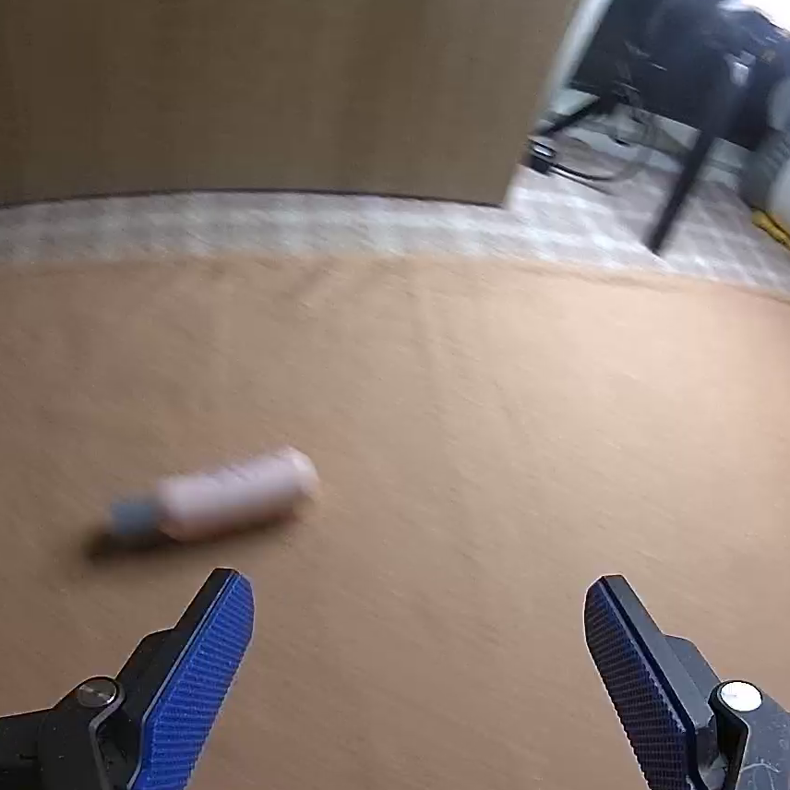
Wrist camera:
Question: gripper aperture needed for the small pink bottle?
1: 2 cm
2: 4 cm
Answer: 1

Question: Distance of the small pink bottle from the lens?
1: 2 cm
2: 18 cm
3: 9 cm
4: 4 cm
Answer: 2

